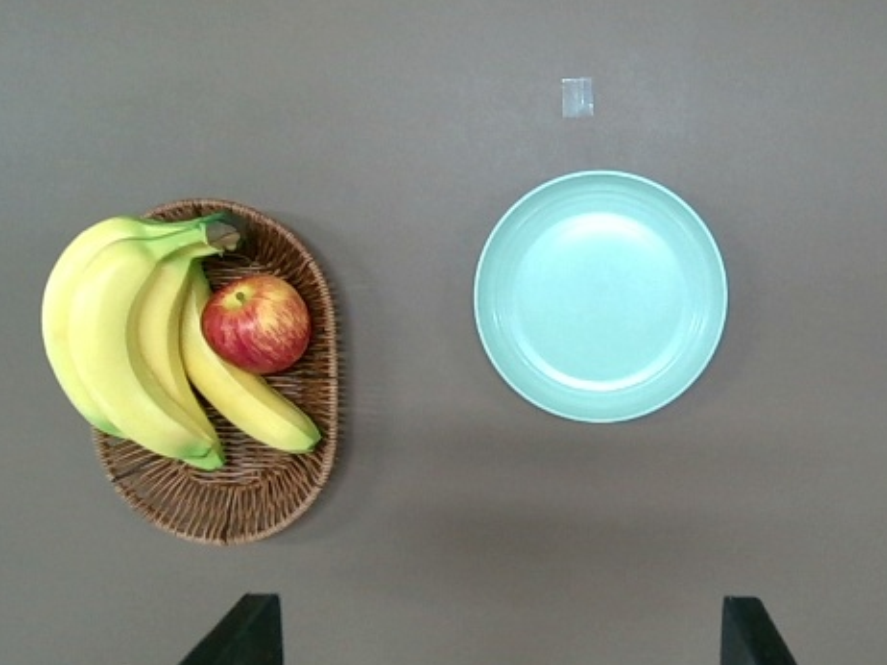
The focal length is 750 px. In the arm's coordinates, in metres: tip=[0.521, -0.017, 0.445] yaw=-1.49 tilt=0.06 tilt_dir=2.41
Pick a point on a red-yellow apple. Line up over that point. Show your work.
Red-yellow apple: pixel (258, 321)
Going straight down, the gripper lands at: (564, 335)
Gap right in the picture ~ -0.226 m
Gap up in the picture ~ 0.021 m
Picture right, in the arm's axes = (cos(yaw), sin(yaw)) = (cos(-1.49), sin(-1.49)) = (0.081, -0.997)
Picture up, in the arm's axes = (-sin(yaw), cos(yaw)) = (0.997, 0.081)
Move = gap right * picture right + gap up * picture up = -0.226 * (0.081, -0.997) + 0.021 * (0.997, 0.081) = (0.003, 0.227) m
Target = tip + move = (0.521, -0.017) + (0.003, 0.227) = (0.524, 0.210) m
Length of the move = sqrt(0.003**2 + 0.227**2) = 0.227 m
Already lined up (within 0.02 m)? 0.227 >= 0.02, so no
